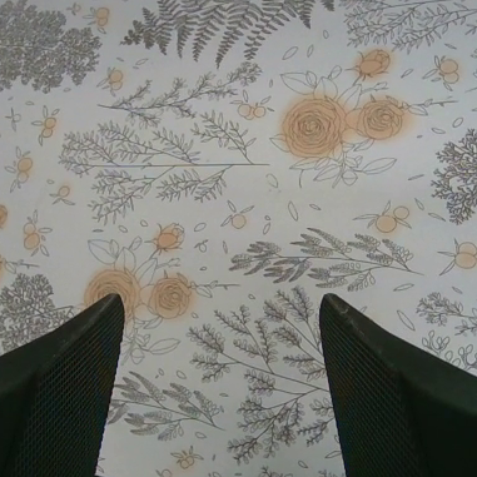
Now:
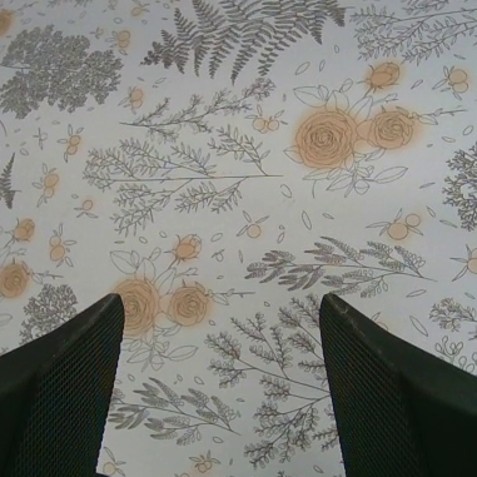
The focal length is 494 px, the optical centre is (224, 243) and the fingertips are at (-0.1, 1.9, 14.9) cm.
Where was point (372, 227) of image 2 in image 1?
[359, 219]
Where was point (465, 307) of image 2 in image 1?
[452, 302]
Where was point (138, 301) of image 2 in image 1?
[118, 292]
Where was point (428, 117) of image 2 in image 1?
[418, 107]
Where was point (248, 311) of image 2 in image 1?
[232, 303]
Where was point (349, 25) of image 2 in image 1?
[339, 10]
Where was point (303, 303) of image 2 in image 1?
[289, 296]
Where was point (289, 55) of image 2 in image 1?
[277, 39]
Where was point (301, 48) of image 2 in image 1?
[288, 32]
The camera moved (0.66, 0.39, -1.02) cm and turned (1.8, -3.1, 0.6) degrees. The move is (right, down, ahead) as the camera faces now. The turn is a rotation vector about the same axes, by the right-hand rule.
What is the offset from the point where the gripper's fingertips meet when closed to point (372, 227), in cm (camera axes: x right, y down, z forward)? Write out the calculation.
Match in image 1: (359, 219)
Lens distortion: small
Corrected for the turn = (359, 219) rotated by (-1.8, 3.1, -0.6) degrees = (388, 233)
Parallax in x = 388 − 372 = 16 px
Pixels from centre = 388 − 224 = 164 px
Depth = (focal length × move right − pixels from centre × move ahead) ÷ parallax = (494 × 0.66 − 164 × (-1.02)) ÷ 16 = (326.04 − (-167.28)) ÷ 16 = 493.32 ÷ 16 = 30.8 cm
Right of the camera = (x − centre x) × depth ÷ focal length = (372 − 224) × 30.8 ÷ 494 = 9.2 cm
Down from the camera = (y − centre y) × depth ÷ focal length = (227 − 243) × 30.8 ÷ 494 = -1.0 cm
From the fingertips = (right, down, depth) − fingertips = (9.2, -1.0, 30.8) − (-0.1, 1.9, 14.9) = (9.3, -2.9, 15.9) cm
Would the fingertips close on that exact spot? no
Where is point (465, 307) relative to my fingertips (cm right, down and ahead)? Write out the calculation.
Match in image 1: (452, 302)
Lens distortion: small
Corrected for the turn = (452, 302) rotated by (-1.8, 3.1, -0.6) degrees = (487, 317)
Parallax in x = 487 − 465 = 22 px
Pixels from centre = 487 − 224 = 263 px
Depth = (focal length × move right − pixels from centre × move ahead) ÷ parallax = (494 × 0.66 − 263 × (-1.02)) ÷ 22 = (326.04 − (-268.26)) ÷ 22 = 594.3 ÷ 22 = 27.0 cm
Right of the camera = (x − centre x) × depth ÷ focal length = (465 − 224) × 27.0 ÷ 494 = 13.2 cm
Down from the camera = (y − centre y) × depth ÷ focal length = (307 − 243) × 27.0 ÷ 494 = 3.5 cm
From the fingertips = (right, down, depth) − fingertips = (13.2, 3.5, 27.0) − (-0.1, 1.9, 14.9) = (13.3, 1.6, 12.1) cm
Would the fingertips close on that exact spot? no
